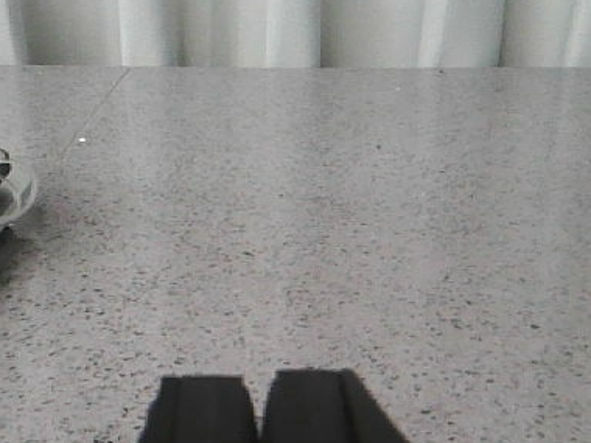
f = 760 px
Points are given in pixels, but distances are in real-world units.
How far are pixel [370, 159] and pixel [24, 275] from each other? 0.235 m
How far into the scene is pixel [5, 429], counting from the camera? 0.245 m
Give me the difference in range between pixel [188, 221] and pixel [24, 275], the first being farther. 0.059 m
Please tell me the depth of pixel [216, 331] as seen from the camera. 0.303 m
